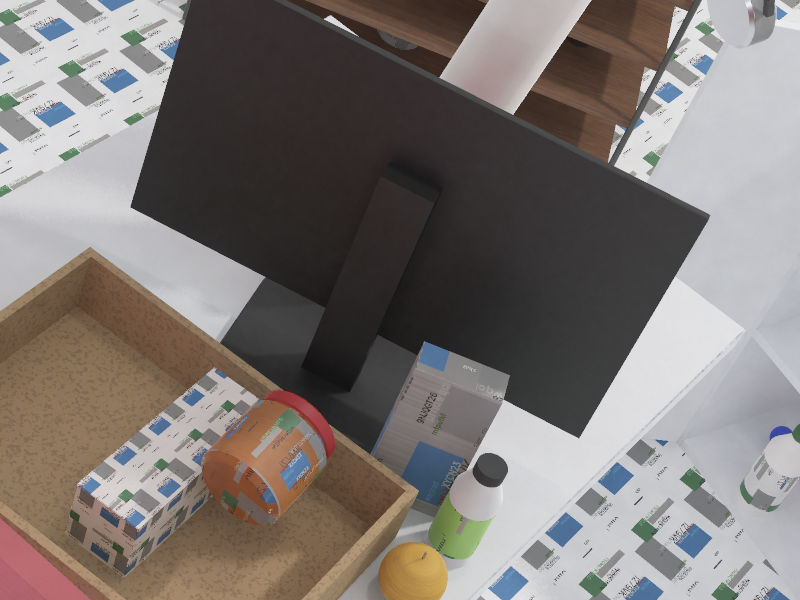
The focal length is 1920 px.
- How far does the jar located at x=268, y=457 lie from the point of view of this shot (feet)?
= 5.5
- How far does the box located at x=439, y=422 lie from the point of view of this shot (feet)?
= 5.8
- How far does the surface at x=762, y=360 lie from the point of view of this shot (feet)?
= 9.8
